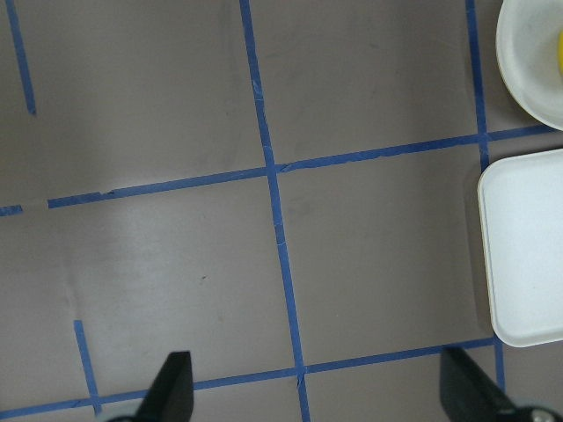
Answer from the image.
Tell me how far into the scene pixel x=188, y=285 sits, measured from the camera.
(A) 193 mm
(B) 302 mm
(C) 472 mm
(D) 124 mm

(C)

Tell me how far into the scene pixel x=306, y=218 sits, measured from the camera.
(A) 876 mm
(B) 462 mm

(B)

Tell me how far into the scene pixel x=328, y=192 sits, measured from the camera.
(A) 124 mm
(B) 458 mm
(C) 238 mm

(B)

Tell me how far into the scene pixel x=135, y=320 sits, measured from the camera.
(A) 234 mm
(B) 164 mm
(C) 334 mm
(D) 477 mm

(D)

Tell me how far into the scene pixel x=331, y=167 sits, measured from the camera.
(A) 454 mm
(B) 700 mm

(A)

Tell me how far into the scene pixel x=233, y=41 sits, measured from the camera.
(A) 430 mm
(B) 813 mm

(A)

